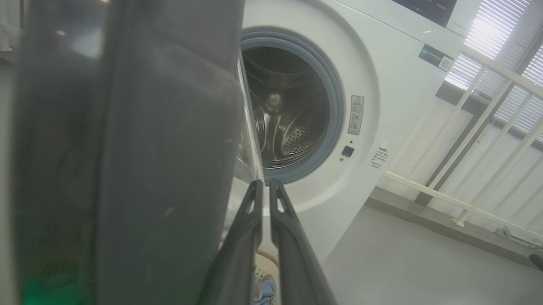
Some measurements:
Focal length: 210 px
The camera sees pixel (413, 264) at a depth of 38.5 in.
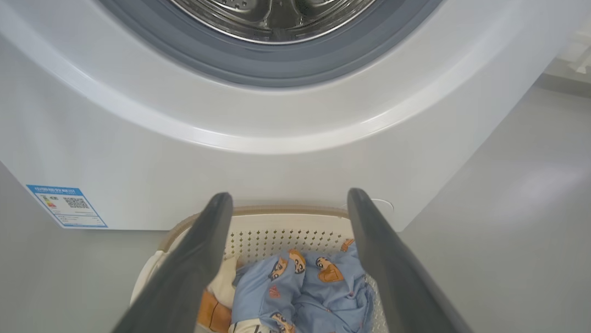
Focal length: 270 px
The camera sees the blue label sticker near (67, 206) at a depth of 14.6 in.
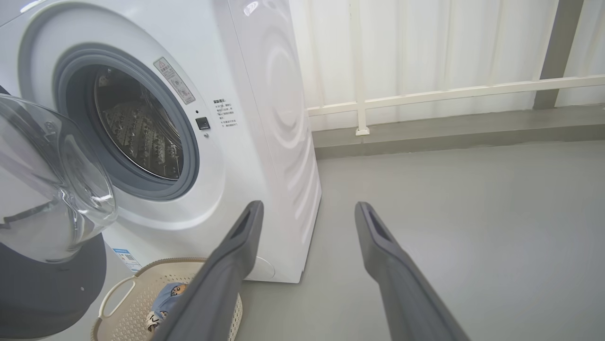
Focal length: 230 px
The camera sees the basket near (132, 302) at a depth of 22.0 in.
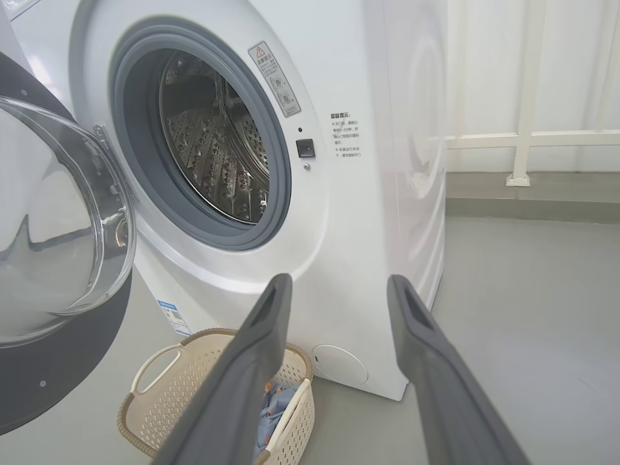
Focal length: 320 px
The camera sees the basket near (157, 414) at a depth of 21.4 in.
